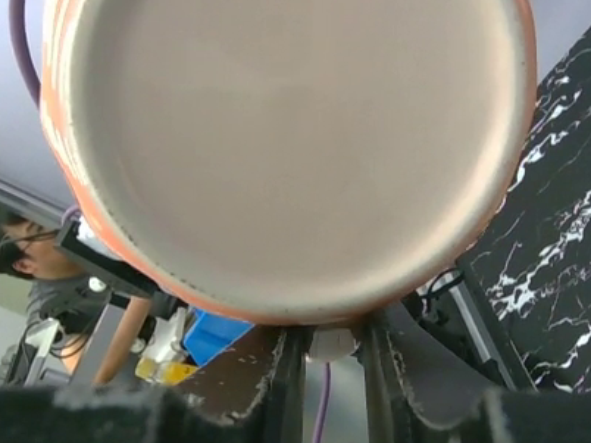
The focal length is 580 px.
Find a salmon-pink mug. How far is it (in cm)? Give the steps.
Position in the image: (288, 44)
Edges: (43, 87), (534, 87)
Size in the image = 534 − 43 = 491 px
Physical size ≈ 7.4 cm
Depth = focal length × physical size / size in the image = 580 × 7.4 / 491 = 8.7 cm
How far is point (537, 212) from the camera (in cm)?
64.1
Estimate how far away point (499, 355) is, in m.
0.58
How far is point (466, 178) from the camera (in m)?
0.09
